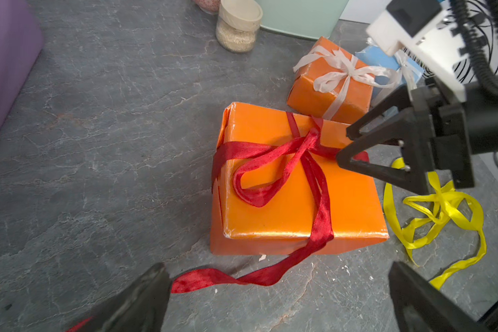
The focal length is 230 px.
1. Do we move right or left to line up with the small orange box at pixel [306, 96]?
Right.
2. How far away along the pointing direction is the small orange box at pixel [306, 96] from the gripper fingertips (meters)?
Roughly 0.332 m.
